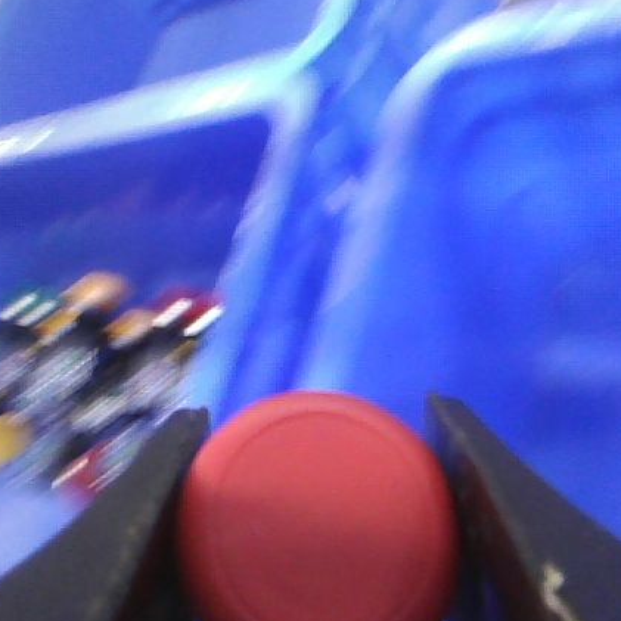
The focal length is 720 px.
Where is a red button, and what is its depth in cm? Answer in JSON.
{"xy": [319, 518], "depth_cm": 9.4}
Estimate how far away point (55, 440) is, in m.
0.513
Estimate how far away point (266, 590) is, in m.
0.089
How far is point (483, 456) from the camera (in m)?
0.092
